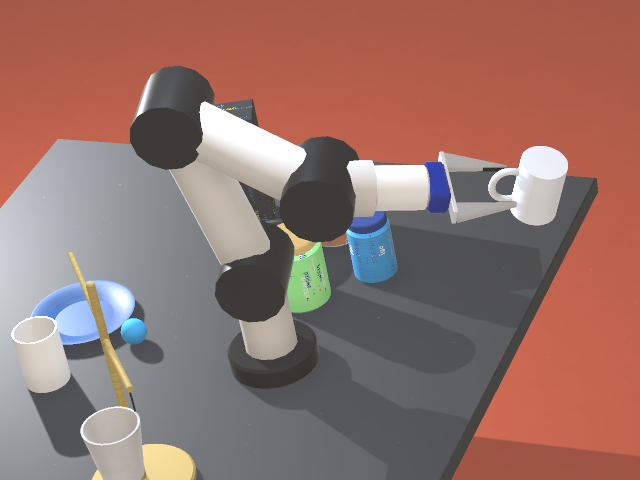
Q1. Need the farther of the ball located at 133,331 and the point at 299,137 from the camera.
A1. point at 299,137

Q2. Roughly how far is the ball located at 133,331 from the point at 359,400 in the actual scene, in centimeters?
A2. 40

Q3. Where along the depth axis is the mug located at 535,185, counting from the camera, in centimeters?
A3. 332

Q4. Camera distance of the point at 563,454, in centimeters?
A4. 430

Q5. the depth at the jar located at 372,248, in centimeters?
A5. 367

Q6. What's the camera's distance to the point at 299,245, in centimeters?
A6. 361

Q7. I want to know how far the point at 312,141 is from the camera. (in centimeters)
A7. 332

